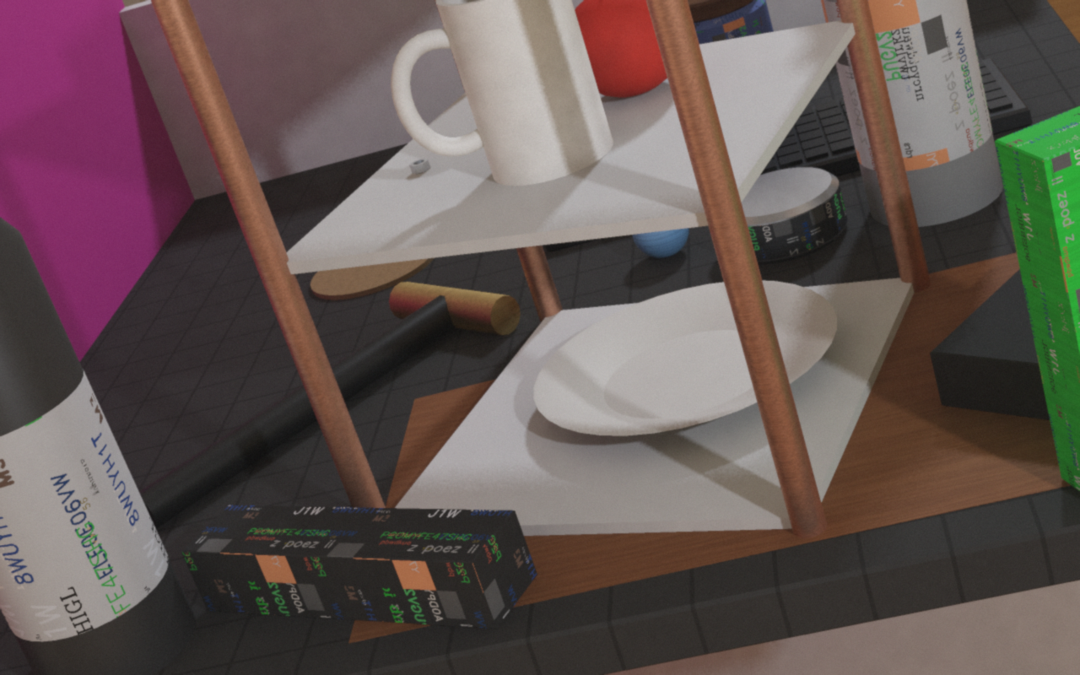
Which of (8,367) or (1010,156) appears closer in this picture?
(1010,156)

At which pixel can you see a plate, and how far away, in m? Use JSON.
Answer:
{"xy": [674, 361], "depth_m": 1.013}

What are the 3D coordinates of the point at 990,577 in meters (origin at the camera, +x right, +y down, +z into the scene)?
(0.207, 0.110, 0.782)

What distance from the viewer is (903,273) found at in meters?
1.024

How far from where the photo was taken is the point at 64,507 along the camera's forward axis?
0.845m

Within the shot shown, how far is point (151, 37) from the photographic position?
160.4cm

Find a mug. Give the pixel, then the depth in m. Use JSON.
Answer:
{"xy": [513, 88], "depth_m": 0.849}

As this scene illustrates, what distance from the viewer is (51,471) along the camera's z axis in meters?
0.838

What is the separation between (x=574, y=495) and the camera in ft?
2.996

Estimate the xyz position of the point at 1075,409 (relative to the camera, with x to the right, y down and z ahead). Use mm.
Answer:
(239, 32, 761)

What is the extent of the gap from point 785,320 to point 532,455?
0.560 ft

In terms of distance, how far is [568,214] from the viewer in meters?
0.816

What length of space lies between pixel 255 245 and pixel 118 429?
15.19 inches

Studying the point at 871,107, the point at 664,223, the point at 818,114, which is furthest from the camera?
the point at 818,114

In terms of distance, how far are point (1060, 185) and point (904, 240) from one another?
306mm

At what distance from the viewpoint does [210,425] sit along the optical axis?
1.161m

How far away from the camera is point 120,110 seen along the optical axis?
1546mm

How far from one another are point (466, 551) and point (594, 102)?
237 mm

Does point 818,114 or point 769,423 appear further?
point 818,114
